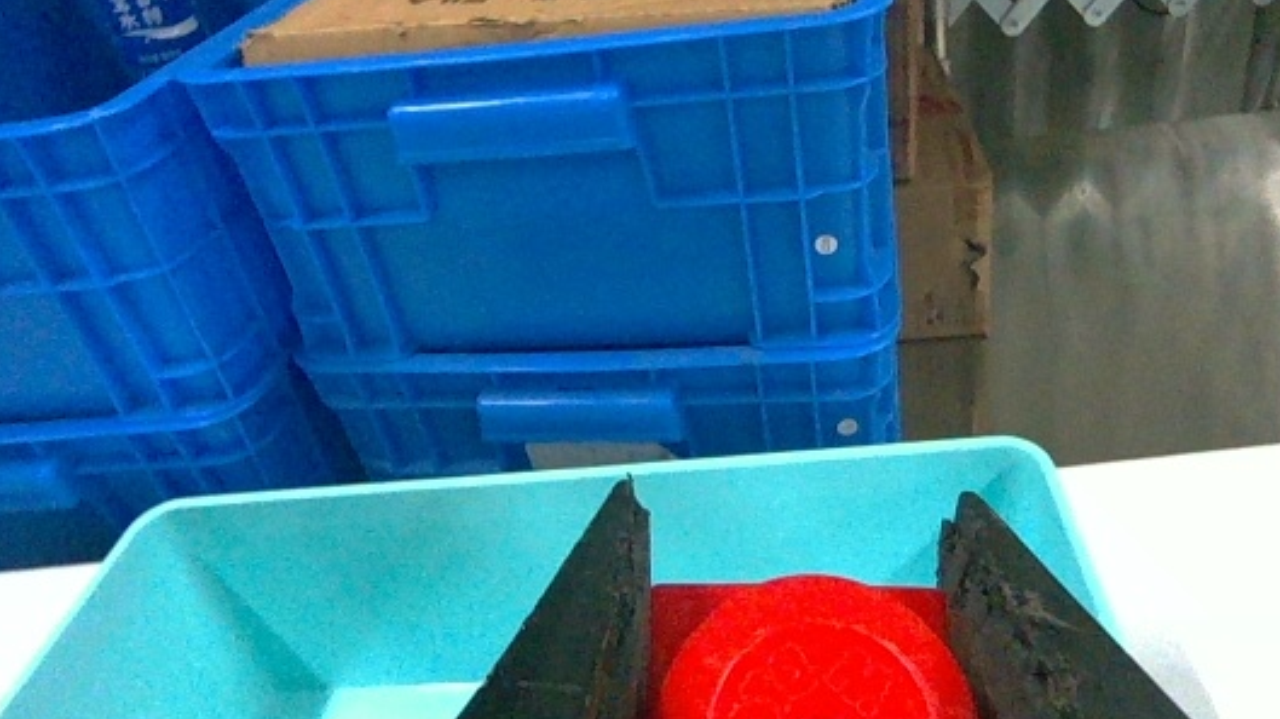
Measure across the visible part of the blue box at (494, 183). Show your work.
Physical size ≈ 29.9 cm
Endpoints: (273, 237), (885, 89)
Apparent size = sqrt((885 - 273)^2 + (237 - 89)^2) = 630 px
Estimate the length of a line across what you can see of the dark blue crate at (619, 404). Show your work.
Physical size ≈ 29.7 cm
Endpoints: (342, 419), (896, 391)
Apparent size = sqrt((896 - 342)^2 + (419 - 391)^2) = 555 px
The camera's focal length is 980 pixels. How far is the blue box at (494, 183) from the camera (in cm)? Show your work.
Depth = focal length * physical size / apparent size = 980 * 29.9 / 630 = 46.5 cm
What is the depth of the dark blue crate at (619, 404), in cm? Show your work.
Depth = focal length * physical size / apparent size = 980 * 29.7 / 555 = 52.4 cm
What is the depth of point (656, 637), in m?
0.07
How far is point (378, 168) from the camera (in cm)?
44.2
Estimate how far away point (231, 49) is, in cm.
46.2
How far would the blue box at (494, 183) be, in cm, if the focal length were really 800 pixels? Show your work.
Depth = focal length * physical size / apparent size = 800 * 29.9 / 630 = 38.0 cm
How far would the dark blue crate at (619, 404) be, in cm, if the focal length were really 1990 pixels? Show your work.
Depth = focal length * physical size / apparent size = 1990 * 29.7 / 555 = 106.5 cm
